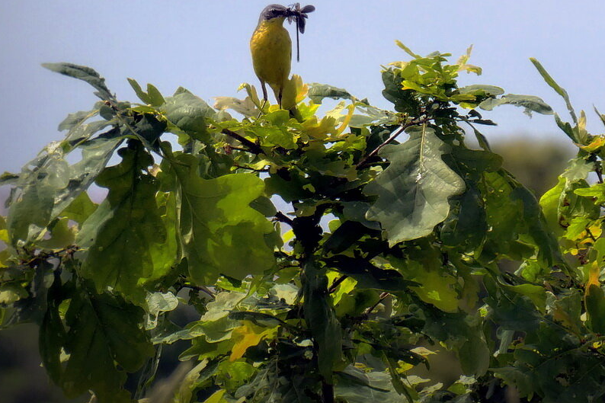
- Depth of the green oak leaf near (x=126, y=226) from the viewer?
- 75.8 cm
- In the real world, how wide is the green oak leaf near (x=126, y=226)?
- 6.7 cm
